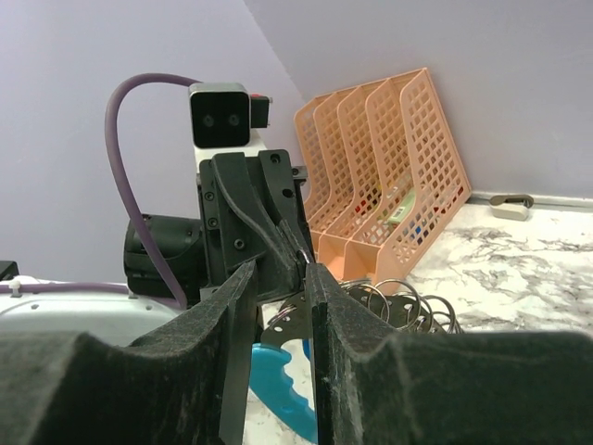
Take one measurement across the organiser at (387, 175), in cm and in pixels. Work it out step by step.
Actual size ~ 38.5 cm
Edges: (357, 86), (407, 274)
Size in pixels = sqrt((407 - 357)**2 + (274 - 86)**2) = 195 px
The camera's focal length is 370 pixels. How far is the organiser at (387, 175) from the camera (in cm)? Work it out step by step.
Depth = focal length * actual size / size in pixels = 370 * 38.5 / 195 = 73.1 cm
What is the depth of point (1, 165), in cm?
59.4
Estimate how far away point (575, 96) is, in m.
0.500
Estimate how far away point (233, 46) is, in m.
0.795
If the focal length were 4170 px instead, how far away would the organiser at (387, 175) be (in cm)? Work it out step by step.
Depth = focal length * actual size / size in pixels = 4170 * 38.5 / 195 = 823.3 cm
